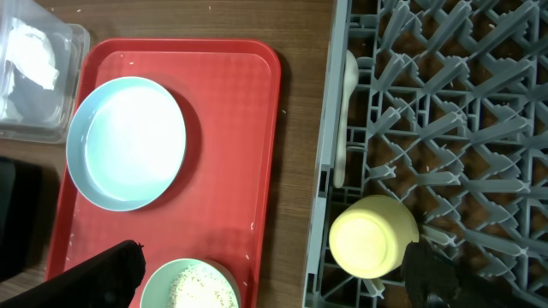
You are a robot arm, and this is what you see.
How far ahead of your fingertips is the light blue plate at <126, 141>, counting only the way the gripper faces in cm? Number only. 29.0
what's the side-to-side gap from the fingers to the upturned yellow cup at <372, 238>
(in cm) 8.3 to the right
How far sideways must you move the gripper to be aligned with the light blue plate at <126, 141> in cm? 20.6 to the left
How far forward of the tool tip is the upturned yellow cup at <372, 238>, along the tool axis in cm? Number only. 10.6
